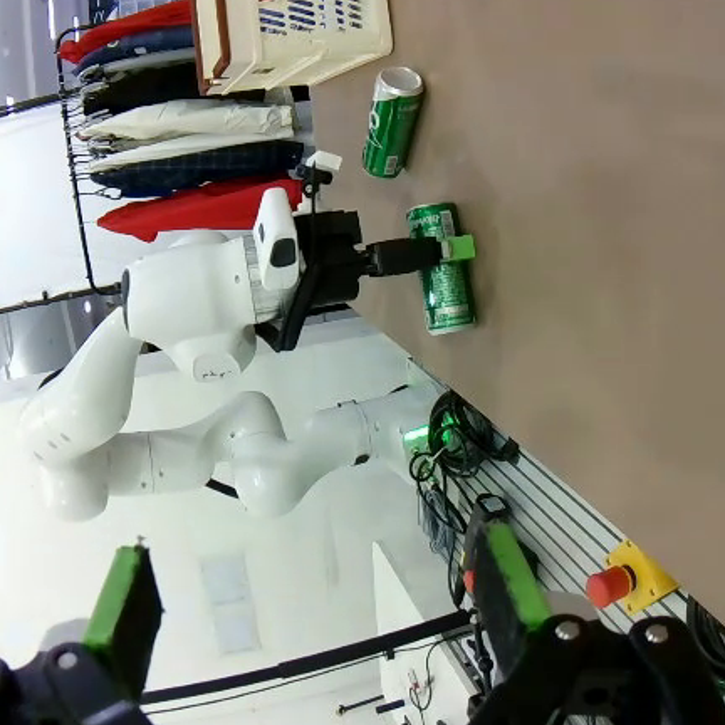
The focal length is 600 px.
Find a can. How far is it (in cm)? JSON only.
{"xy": [398, 89], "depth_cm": 60.0}
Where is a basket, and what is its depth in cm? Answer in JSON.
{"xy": [286, 15], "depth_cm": 61.7}
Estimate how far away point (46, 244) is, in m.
2.56
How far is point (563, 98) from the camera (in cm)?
39.8
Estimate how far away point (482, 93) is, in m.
0.51
